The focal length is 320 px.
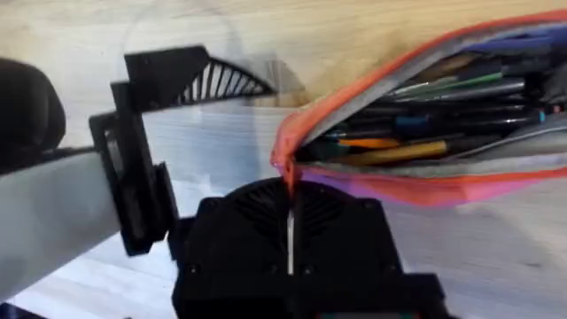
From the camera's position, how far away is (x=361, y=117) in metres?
0.242

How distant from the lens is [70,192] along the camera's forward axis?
173mm

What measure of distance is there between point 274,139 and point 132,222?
16.0 centimetres

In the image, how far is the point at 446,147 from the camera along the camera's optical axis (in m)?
0.234

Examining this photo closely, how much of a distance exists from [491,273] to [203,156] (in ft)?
0.990

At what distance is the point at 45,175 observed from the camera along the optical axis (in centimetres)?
16.2

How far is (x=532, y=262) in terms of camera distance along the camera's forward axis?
0.266 metres

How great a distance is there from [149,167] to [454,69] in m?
0.222

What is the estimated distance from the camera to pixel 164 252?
0.411 meters

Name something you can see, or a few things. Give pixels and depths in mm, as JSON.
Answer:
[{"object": "table", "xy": [265, 26], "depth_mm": 317}]

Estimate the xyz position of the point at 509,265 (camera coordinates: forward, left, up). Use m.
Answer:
(0.272, -0.187, -0.093)

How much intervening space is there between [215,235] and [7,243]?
97 mm

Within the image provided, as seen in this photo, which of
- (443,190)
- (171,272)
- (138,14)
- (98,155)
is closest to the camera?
(98,155)

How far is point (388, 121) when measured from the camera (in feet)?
0.790

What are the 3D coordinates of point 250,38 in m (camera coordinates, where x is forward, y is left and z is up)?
(0.324, 0.037, 0.117)

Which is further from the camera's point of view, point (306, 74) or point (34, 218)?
point (306, 74)

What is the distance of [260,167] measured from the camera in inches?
13.48

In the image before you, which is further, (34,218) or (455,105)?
(455,105)
